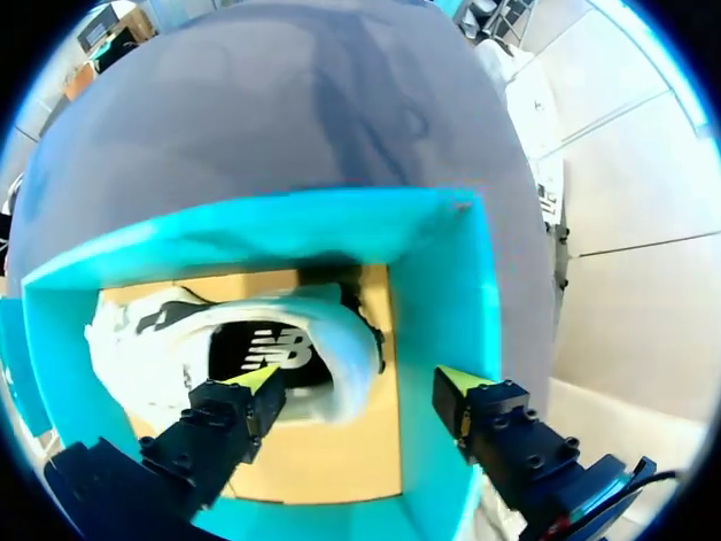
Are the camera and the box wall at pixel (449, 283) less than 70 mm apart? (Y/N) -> N
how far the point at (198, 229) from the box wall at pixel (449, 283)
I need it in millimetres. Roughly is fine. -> 110 mm
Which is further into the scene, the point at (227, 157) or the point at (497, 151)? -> The point at (497, 151)
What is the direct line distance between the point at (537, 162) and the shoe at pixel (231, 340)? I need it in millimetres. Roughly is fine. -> 1567 mm
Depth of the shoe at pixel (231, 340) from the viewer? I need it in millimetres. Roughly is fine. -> 152 mm
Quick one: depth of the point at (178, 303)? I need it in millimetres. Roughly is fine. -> 145 mm
